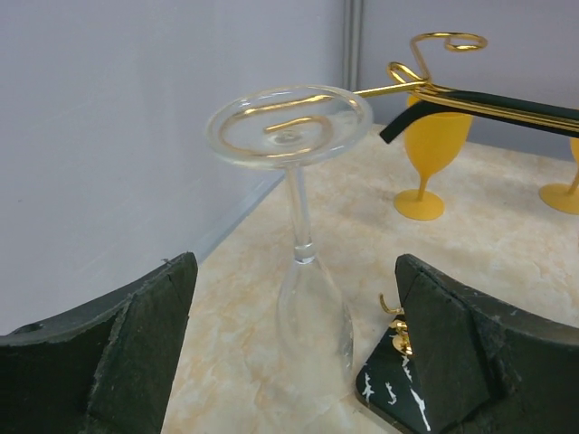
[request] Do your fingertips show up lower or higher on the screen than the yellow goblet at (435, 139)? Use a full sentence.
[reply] In the camera image, the fingertips appear lower than the yellow goblet at (435, 139).
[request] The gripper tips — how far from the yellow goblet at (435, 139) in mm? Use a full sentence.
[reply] Measured from the fingertips, the yellow goblet at (435, 139) is 352 mm away.
